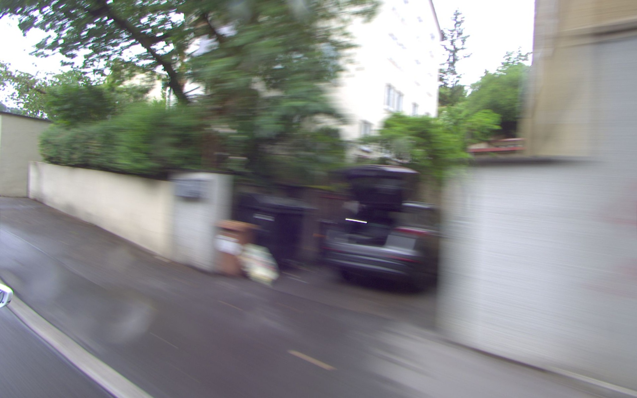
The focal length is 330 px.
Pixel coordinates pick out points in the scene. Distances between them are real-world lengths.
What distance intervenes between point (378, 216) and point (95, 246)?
18.9ft

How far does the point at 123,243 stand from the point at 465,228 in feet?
21.6

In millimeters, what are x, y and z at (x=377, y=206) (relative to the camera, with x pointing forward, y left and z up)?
(6132, -1072, 29)

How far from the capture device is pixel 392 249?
567 centimetres

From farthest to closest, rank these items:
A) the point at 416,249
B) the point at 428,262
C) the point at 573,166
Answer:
the point at 428,262 → the point at 416,249 → the point at 573,166

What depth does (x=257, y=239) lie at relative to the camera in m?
5.98

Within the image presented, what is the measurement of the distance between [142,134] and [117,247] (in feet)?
7.41

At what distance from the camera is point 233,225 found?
5.45 m

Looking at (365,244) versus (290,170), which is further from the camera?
(290,170)

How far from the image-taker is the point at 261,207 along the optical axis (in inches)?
233

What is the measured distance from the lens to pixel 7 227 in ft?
23.5

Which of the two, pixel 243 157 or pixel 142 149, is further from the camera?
pixel 243 157

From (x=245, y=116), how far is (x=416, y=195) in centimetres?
941

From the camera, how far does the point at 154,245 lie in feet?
20.6

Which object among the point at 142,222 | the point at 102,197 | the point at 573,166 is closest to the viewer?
the point at 573,166

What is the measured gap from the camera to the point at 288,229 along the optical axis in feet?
20.6

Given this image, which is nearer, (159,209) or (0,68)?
(159,209)

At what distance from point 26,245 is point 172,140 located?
3.23 m

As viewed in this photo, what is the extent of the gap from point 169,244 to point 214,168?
1.65 m

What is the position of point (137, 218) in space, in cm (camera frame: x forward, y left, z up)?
(677, 377, -21)

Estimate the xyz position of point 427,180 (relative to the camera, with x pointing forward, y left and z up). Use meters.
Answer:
(13.32, -4.37, 1.07)

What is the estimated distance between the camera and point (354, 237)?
590 centimetres

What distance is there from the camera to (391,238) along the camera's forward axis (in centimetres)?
573
